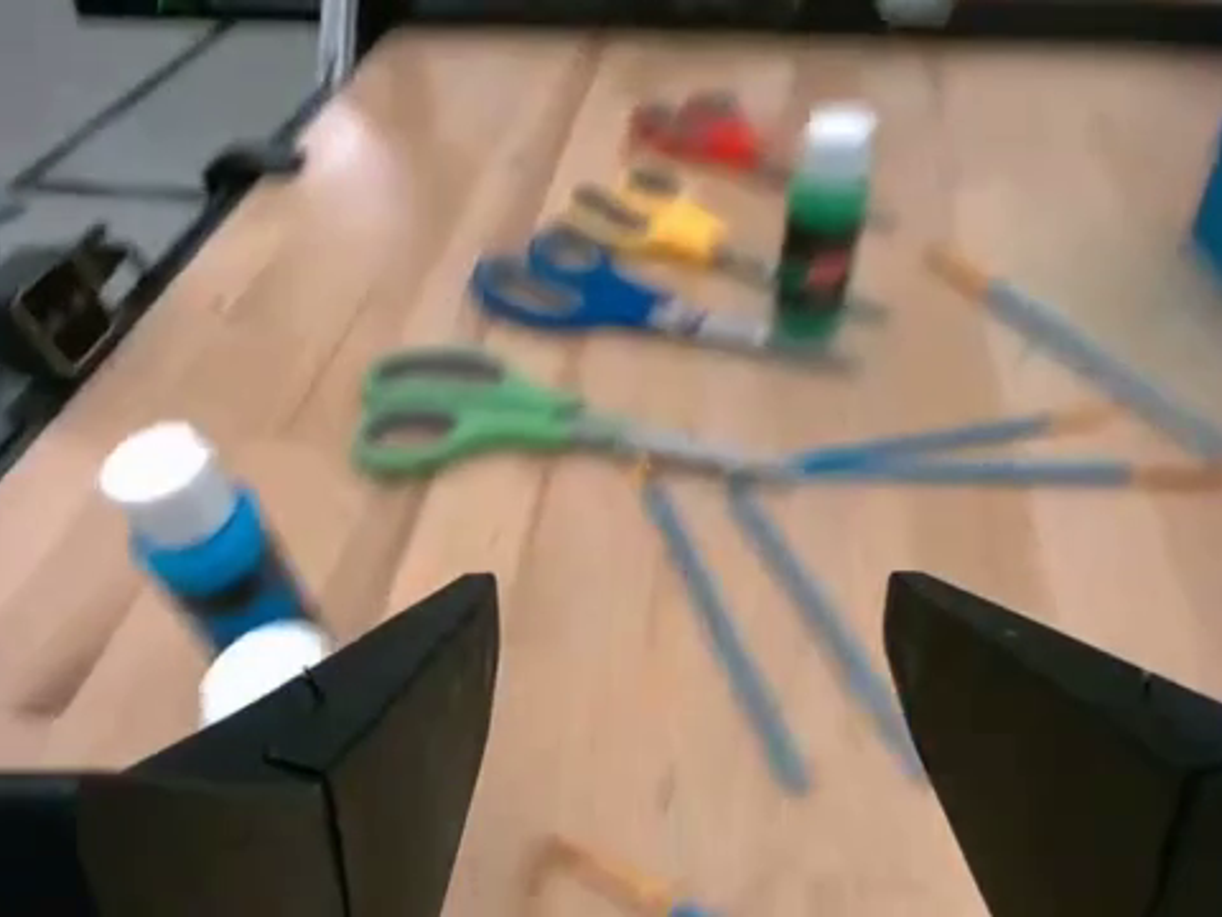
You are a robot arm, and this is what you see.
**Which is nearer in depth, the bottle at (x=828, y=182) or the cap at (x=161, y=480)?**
the cap

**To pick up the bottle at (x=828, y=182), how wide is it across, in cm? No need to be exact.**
3 cm

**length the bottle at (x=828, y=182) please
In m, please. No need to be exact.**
0.10 m

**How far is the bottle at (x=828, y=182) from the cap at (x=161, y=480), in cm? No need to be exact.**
27 cm

